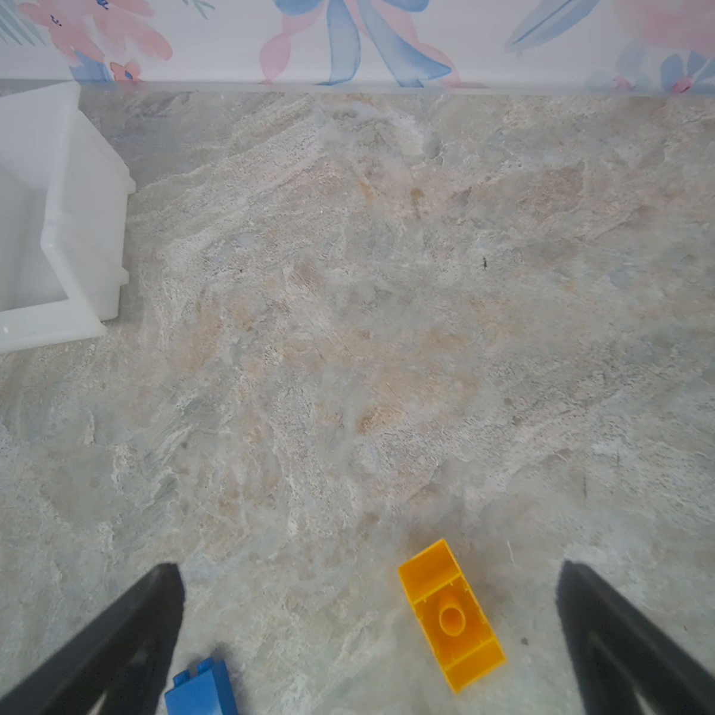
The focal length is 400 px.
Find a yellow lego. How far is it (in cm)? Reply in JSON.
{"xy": [457, 631], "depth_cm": 20.3}
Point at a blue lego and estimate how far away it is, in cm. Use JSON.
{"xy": [204, 693], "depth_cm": 23.2}
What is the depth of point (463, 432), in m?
0.271
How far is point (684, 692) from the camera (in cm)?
5.8
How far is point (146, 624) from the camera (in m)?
0.079
